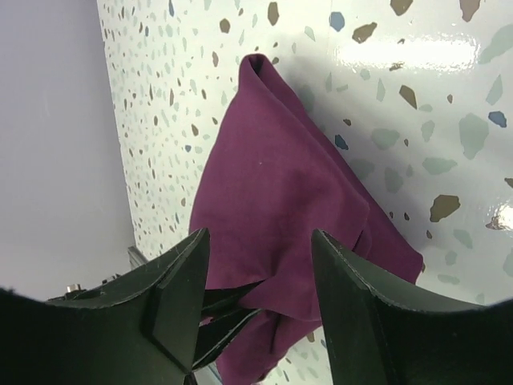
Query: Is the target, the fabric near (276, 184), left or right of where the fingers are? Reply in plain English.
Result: From the hand's current position, the fabric is to the right.
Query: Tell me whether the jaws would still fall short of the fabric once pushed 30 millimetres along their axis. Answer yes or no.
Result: yes
